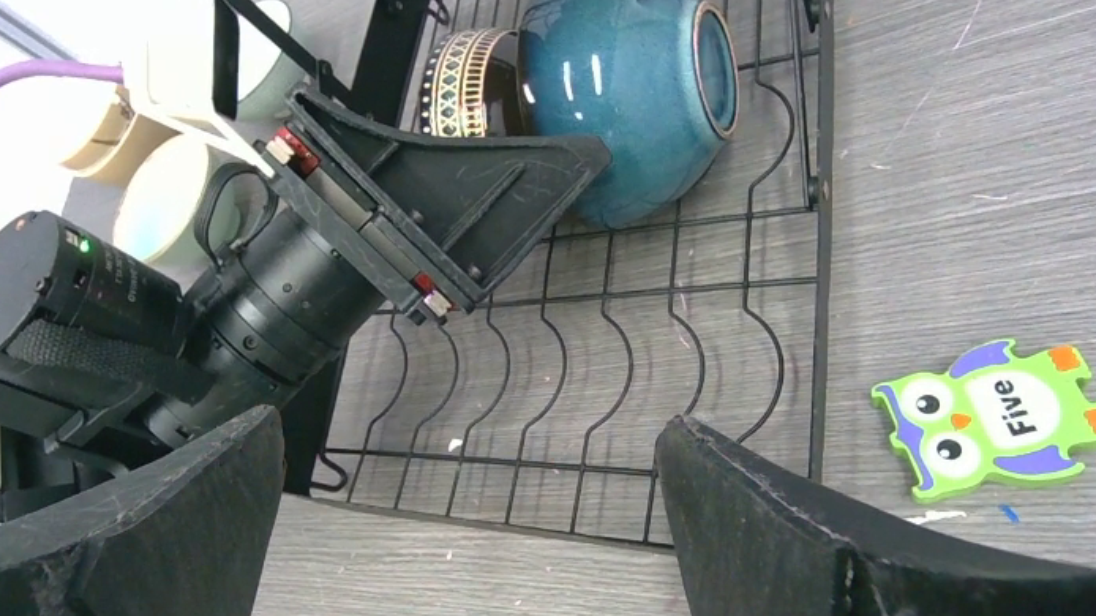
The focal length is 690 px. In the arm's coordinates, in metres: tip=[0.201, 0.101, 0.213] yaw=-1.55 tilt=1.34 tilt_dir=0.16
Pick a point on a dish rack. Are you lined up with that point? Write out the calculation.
Dish rack: at (484, 420)
Where the gripper would land if lowered vertically: (710, 543)
Error right in the picture ≈ -0.116 m
Error up in the picture ≈ 0.077 m
Picture right, in the arm's axes = (cos(yaw), sin(yaw)) = (cos(-1.55), sin(-1.55)) = (0.021, -1.000)
Picture up, in the arm's axes = (-sin(yaw), cos(yaw)) = (1.000, 0.021)
Move = error right · picture right + error up · picture up = -0.116 · (0.021, -1.000) + 0.077 · (1.000, 0.021) = (0.075, 0.118) m
Target = tip + move = (0.201, 0.101) + (0.075, 0.118) = (0.276, 0.219) m
Distance to move = √(0.075² + 0.118²) = 0.140 m
Lined up (within 0.02 m)? 0.140 ≥ 0.02, so no
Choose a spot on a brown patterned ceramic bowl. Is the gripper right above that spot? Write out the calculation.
Brown patterned ceramic bowl: at (469, 81)
Where the gripper would land if lowered vertically: (710, 543)
Error right in the picture ≈ -0.053 m
Error up in the picture ≈ 0.203 m
Picture right, in the arm's axes = (cos(yaw), sin(yaw)) = (cos(-1.55), sin(-1.55)) = (0.021, -1.000)
Picture up, in the arm's axes = (-sin(yaw), cos(yaw)) = (1.000, 0.021)
Move = error right · picture right + error up · picture up = -0.053 · (0.021, -1.000) + 0.203 · (1.000, 0.021) = (0.202, 0.057) m
Target = tip + move = (0.201, 0.101) + (0.202, 0.057) = (0.403, 0.158) m
Distance to move = √(0.202² + 0.057²) = 0.210 m
Lined up (within 0.02 m)? 0.210 ≥ 0.02, so no
